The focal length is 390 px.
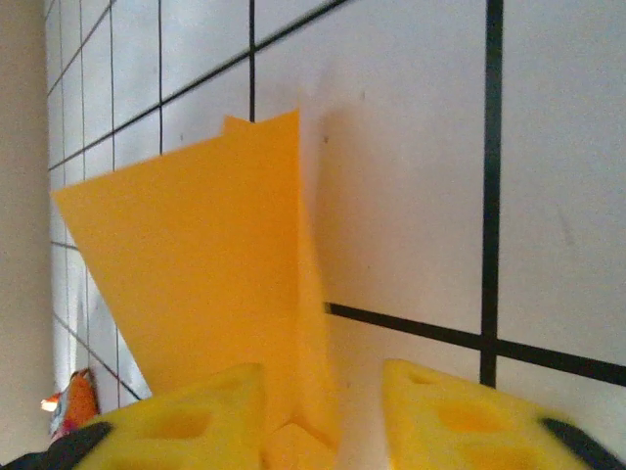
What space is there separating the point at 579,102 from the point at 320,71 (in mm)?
80

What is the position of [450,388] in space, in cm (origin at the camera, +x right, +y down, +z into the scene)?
(2.7, 2.9, 7.4)

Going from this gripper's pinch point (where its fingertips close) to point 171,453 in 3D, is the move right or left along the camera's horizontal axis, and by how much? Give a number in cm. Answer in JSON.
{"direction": "left", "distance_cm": 2.3}

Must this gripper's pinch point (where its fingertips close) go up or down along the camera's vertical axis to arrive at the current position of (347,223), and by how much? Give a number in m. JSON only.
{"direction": "up", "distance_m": 0.039}

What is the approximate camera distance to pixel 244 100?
16.6 centimetres

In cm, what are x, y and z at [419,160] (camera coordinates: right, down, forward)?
(2.9, -2.1, 10.4)

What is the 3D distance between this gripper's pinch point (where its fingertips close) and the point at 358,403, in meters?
0.04

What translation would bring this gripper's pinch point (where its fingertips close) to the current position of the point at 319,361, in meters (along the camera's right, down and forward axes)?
(0.000, 0.009, 0.042)

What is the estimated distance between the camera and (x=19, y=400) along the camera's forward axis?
568mm

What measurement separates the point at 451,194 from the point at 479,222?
10 millimetres

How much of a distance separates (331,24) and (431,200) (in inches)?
2.76

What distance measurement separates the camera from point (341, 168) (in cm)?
12.5

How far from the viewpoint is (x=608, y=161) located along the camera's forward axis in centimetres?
7.3

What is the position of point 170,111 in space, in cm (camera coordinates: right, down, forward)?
(-8.3, -7.4, 22.4)

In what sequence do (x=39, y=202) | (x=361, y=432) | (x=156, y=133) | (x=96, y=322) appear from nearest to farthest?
(x=361, y=432) < (x=156, y=133) < (x=96, y=322) < (x=39, y=202)

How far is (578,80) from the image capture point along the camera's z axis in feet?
0.25

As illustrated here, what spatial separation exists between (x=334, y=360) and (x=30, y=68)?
669mm

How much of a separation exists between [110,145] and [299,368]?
26.8cm

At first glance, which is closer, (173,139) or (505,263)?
(505,263)

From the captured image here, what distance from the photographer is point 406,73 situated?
0.11 m

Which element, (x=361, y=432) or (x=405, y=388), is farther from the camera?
(x=361, y=432)

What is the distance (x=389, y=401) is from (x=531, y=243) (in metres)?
0.05

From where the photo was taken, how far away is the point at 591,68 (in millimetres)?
75

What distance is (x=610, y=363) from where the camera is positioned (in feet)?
0.24

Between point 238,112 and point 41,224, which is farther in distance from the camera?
point 41,224

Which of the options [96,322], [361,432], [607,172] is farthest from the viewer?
[96,322]

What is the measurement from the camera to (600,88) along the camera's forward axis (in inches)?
2.92
